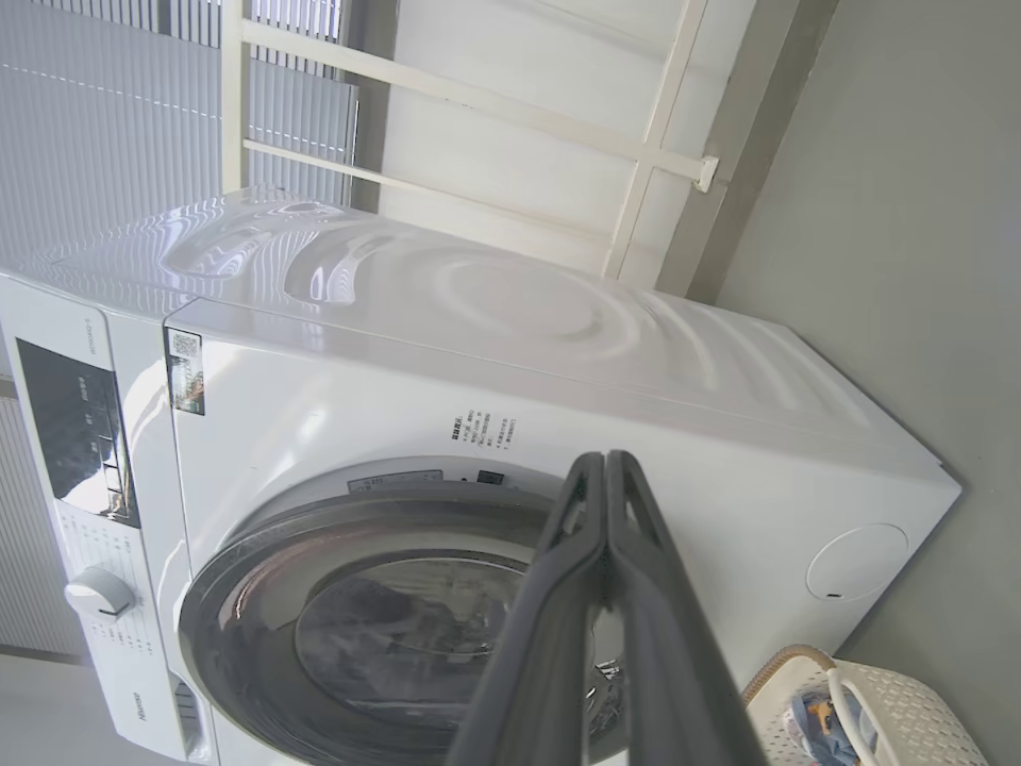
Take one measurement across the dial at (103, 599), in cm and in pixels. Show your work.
Physical size ≈ 4.8 cm
Edges: (78, 574), (118, 614)
Size in pixels = √((118 - 78)² + (614 - 574)²) = 57 px
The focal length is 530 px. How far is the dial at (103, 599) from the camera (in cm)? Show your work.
Distance = focal length · physical size / size in pixels = 530 · 4.8 / 57 = 44.6 cm
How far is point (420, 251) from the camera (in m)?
0.526
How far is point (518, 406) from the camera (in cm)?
36.9
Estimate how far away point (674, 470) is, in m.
0.410
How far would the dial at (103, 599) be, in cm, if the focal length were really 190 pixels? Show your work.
Distance = focal length · physical size / size in pixels = 190 · 4.8 / 57 = 16.0 cm
